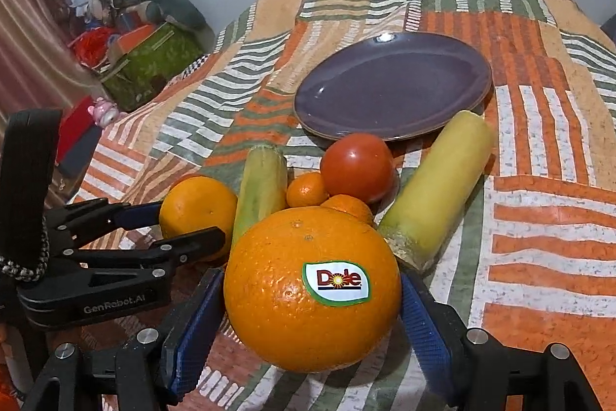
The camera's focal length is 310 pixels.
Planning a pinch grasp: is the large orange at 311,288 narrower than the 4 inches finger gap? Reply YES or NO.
YES

